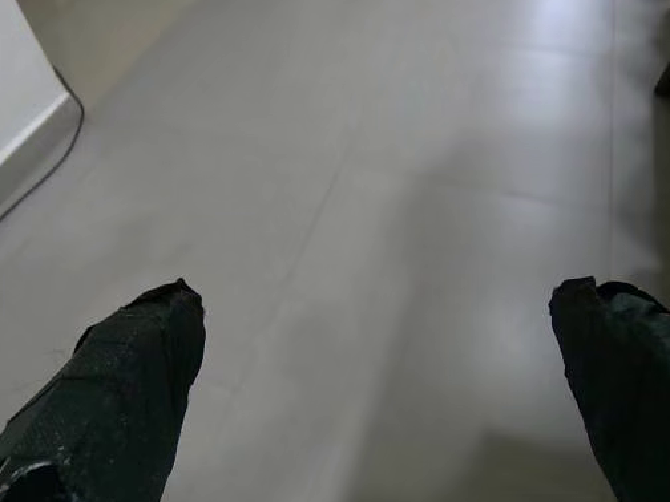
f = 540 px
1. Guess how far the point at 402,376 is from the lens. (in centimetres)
92.0
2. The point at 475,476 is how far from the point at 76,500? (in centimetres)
86.5
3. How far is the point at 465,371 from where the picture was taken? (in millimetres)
915
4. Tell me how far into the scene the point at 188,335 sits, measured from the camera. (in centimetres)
9.4
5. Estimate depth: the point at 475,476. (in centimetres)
83.0
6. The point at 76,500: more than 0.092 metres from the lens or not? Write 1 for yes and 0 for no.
0
